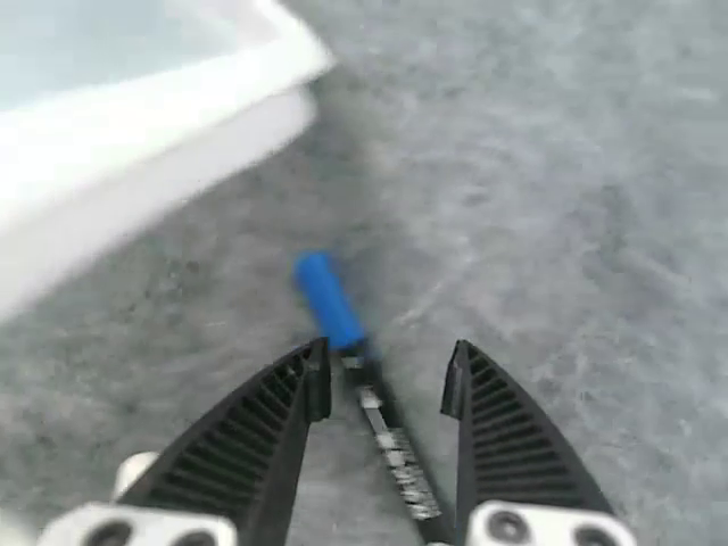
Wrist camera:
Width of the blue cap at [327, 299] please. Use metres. Approximately 0.011 metres.
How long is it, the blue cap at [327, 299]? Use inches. Approximately 1.1 inches.
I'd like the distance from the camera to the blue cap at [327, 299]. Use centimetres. Approximately 13.6 centimetres.
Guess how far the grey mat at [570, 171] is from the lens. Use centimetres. Approximately 16.1 centimetres.
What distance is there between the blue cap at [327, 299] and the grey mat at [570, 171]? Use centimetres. Approximately 8.7 centimetres.
